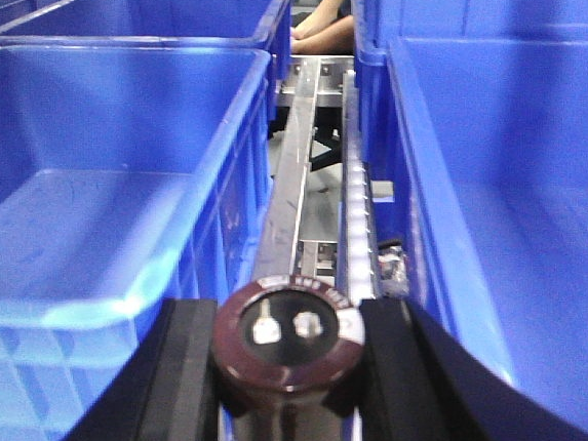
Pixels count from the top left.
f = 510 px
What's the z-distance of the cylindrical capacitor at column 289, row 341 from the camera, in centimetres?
About 9.7cm
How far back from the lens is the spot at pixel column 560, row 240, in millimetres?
About 535mm
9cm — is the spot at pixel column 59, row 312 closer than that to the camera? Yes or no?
No
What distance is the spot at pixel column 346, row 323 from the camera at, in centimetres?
About 10.1cm
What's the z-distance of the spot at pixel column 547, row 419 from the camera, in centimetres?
About 7.3cm
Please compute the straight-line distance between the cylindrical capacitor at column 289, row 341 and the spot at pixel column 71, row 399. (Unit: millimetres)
About 199mm
